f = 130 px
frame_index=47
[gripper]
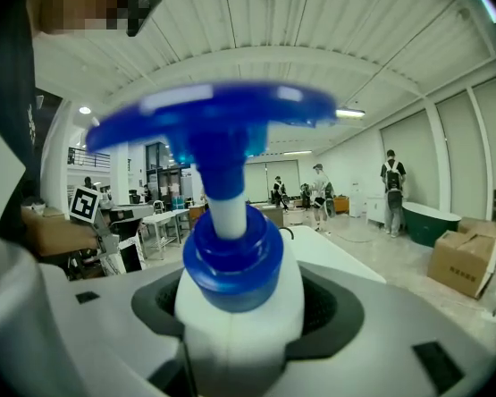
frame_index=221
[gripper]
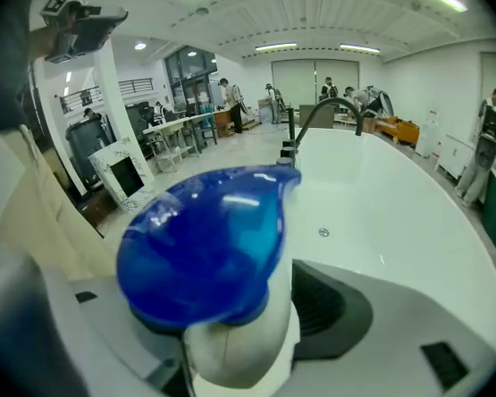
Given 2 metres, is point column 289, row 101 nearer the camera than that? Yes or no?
No.
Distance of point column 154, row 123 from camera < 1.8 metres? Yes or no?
No.
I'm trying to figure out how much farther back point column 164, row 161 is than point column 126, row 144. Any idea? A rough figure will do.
1.1 metres.
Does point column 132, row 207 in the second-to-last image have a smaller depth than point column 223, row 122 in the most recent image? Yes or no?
Yes.
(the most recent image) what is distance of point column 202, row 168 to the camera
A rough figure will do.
2.1 metres.
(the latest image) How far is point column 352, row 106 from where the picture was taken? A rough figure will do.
0.3 metres.
